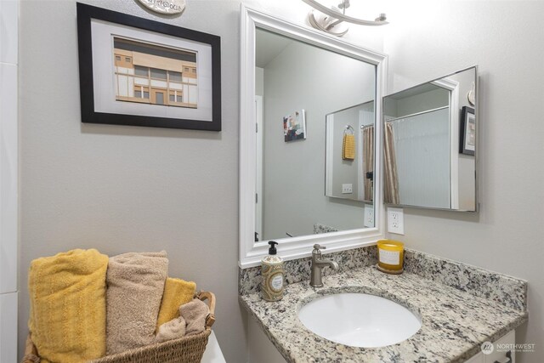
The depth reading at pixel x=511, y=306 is 97.6 centimetres.
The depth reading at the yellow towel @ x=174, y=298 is 84.0 centimetres.
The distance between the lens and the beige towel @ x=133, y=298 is 79.0 centimetres.
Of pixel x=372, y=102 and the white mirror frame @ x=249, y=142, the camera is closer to the white mirror frame @ x=249, y=142.
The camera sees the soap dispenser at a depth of 100.8 centimetres.
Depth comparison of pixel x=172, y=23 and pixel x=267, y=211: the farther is pixel x=267, y=211.
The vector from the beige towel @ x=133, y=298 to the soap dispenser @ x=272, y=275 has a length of 42.5 centimetres.
